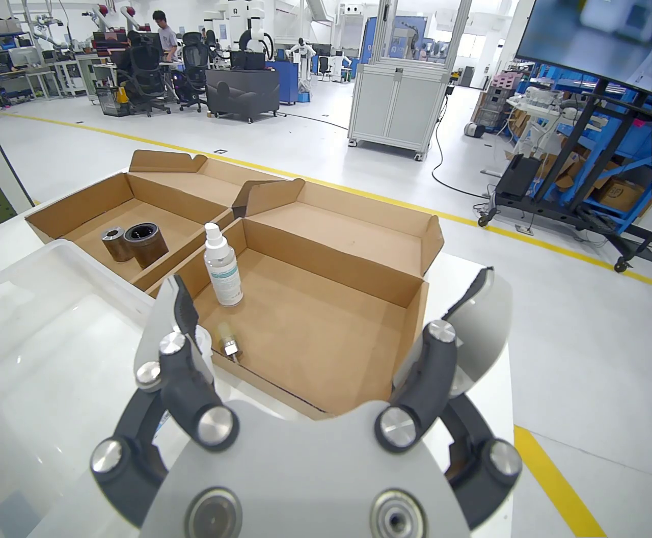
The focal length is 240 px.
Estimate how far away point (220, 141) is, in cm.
249.2
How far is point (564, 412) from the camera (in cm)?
79.8
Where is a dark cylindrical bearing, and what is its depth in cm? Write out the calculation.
Location: (145, 240)
Endpoints: (132, 251), (161, 234)
Span in pixels = √((161 - 132)² + (251 - 234)²) = 34 px
Actual span ≈ 5.1 cm
Depth = focal length × actual span / span in pixels = 240 × 5.1 / 34 = 36.0 cm
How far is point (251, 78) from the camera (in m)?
2.734
